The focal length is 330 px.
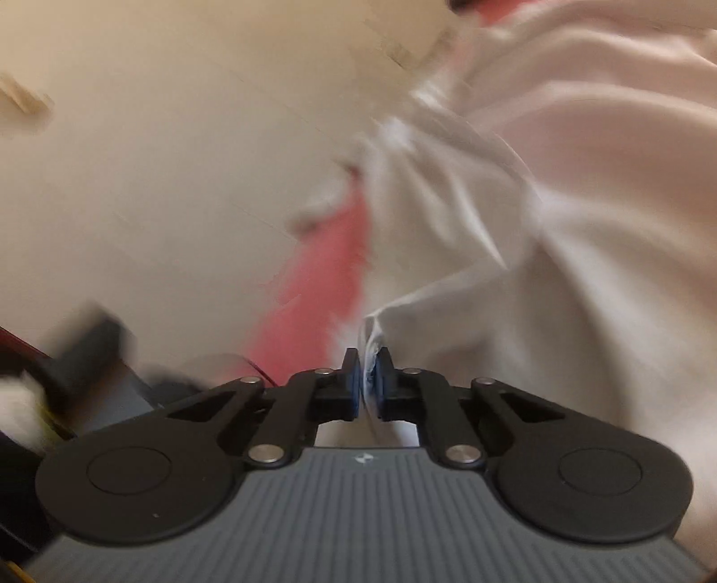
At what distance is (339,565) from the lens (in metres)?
0.035

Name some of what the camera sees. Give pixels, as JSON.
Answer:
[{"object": "garment", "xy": [560, 269]}]

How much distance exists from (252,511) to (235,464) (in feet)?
0.043

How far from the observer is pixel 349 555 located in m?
0.037

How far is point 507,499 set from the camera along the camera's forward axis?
0.150 ft

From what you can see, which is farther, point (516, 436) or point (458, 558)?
point (516, 436)

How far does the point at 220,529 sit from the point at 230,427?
3.1cm

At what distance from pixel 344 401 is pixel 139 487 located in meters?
0.064

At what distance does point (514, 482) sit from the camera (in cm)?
4.9

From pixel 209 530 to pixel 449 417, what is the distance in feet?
0.189

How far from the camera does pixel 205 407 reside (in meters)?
0.077

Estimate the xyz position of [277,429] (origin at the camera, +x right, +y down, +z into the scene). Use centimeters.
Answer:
(-1.9, 3.2, 6.7)

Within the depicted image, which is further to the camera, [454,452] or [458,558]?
[454,452]

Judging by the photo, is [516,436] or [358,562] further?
[516,436]

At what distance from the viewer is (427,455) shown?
6.0 cm

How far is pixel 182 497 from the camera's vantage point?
0.043 m

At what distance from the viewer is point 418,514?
4.5cm

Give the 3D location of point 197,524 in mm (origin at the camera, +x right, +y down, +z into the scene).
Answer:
(-27, 39, 39)
